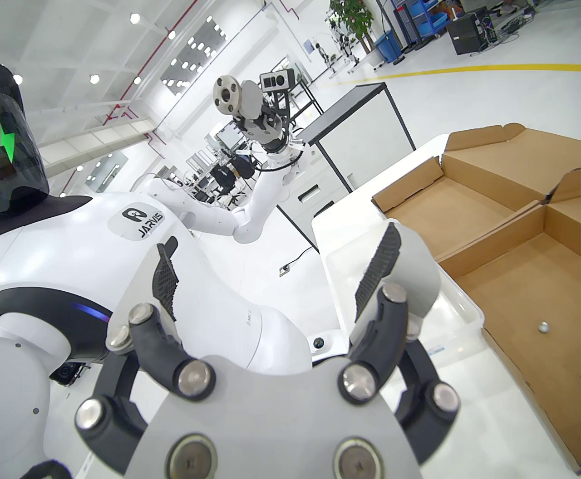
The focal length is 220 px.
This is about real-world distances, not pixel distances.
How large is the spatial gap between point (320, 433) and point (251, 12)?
6.65m

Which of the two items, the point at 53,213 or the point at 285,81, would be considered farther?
the point at 285,81

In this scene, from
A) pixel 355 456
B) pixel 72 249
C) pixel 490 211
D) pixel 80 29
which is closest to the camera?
pixel 355 456

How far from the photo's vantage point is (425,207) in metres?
0.59

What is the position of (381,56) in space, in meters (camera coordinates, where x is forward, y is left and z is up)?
(3.486, -1.753, 3.027)

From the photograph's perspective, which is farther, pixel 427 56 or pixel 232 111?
pixel 427 56

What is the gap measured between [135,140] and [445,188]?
6817 mm

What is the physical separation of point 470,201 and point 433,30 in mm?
4373

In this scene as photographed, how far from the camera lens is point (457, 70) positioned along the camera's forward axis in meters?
2.48

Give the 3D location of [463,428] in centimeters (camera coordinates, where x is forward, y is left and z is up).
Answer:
(27.6, -26.5, -27.8)

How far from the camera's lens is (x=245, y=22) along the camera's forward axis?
4580 mm

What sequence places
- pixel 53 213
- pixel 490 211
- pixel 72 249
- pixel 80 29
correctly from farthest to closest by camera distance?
pixel 80 29, pixel 490 211, pixel 53 213, pixel 72 249

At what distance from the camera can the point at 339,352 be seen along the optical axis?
84.6 centimetres

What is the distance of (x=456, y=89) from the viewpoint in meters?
2.23

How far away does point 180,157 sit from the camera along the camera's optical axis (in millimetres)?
5950

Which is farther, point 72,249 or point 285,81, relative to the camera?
point 285,81

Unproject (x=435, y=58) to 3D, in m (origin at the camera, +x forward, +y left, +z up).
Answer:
(3.150, -2.512, 2.800)

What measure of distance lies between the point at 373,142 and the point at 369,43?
3720mm

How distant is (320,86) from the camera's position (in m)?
4.63

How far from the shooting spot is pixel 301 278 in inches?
81.62

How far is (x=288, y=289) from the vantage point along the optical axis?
6.847 ft

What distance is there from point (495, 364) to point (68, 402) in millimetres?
4584

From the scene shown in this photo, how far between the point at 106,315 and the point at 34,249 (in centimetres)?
12.6
